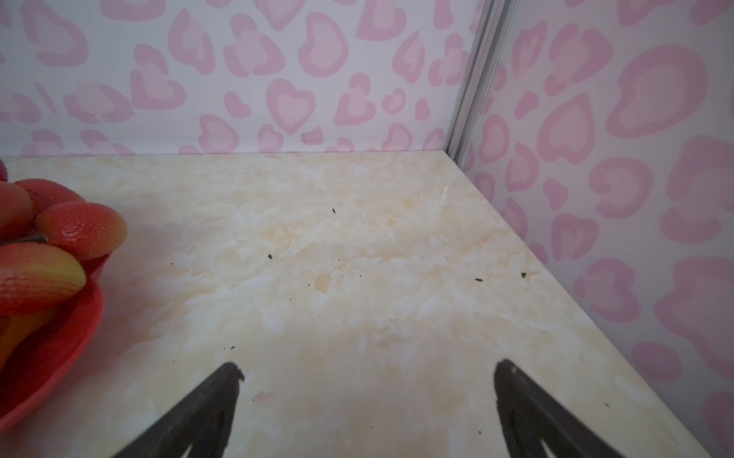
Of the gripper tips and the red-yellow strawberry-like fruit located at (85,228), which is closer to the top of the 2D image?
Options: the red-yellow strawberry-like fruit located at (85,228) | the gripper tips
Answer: the red-yellow strawberry-like fruit located at (85,228)
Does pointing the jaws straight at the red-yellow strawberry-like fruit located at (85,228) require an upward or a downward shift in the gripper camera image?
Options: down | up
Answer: up
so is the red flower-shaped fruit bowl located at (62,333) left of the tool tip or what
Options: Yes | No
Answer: Yes
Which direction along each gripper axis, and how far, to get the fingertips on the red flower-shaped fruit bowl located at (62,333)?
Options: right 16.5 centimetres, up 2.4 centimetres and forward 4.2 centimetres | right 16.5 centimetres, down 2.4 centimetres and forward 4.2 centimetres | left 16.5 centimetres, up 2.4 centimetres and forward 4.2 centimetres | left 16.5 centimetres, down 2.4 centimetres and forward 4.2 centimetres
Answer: left 16.5 centimetres, down 2.4 centimetres and forward 4.2 centimetres
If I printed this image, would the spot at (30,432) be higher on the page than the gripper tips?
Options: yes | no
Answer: no
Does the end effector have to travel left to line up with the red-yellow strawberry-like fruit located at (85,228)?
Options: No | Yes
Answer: Yes
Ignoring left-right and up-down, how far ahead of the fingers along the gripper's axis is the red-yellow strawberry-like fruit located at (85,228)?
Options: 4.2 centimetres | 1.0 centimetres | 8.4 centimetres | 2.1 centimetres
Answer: 8.4 centimetres
